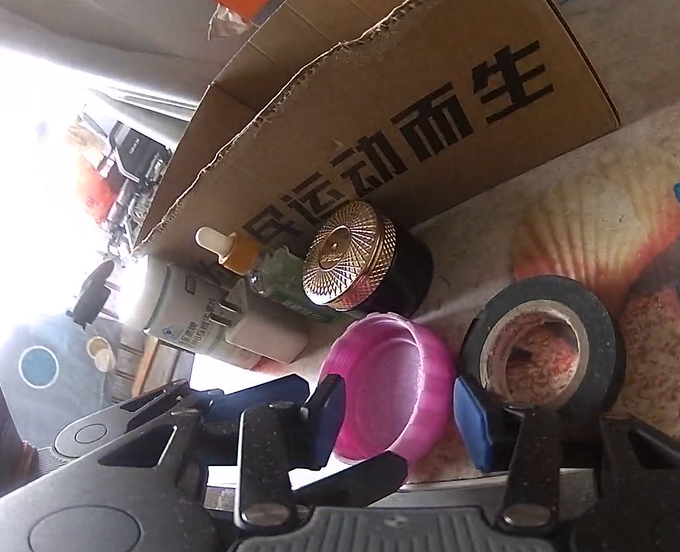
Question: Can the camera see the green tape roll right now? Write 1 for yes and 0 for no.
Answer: 0

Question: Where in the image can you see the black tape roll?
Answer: (545, 334)

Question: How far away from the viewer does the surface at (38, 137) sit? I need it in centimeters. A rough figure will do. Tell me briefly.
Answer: In camera coordinates, the surface at (38, 137) has a depth of 196 centimeters.

